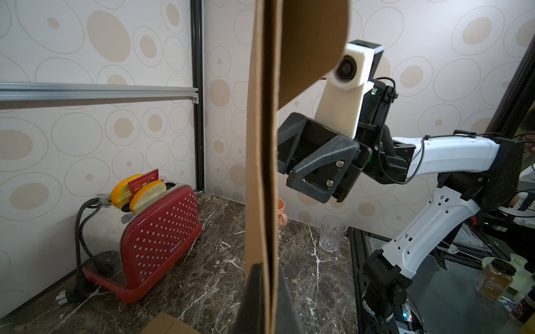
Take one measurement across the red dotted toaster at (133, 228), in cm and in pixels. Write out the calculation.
Actual span ≈ 21.3 cm
Edge pixels: (111, 206), (172, 265)
Apparent span = √((172 - 111)² + (265 - 206)²) = 85 px
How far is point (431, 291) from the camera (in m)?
0.541
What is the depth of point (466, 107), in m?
0.545
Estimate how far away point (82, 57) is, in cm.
45.3
